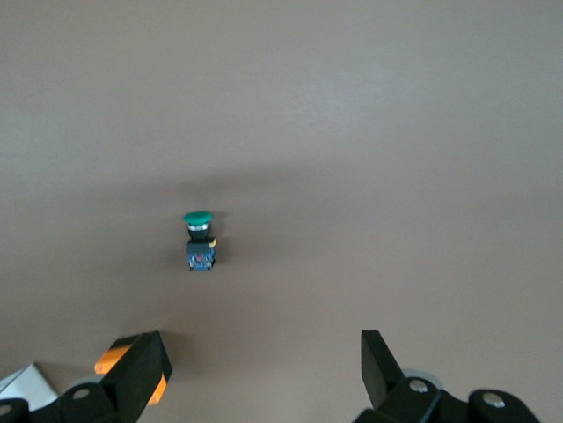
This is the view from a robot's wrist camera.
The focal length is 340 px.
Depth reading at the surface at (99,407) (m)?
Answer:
0.097 m
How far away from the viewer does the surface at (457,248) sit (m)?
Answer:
0.494 m
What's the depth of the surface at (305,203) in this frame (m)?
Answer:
0.481 m
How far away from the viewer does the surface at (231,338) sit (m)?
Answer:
0.529 m
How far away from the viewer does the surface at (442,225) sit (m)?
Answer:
0.486 m
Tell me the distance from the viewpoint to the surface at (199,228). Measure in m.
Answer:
0.464 m
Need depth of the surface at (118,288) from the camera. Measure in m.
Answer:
0.512 m
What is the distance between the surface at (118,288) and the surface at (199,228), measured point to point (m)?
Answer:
0.171 m
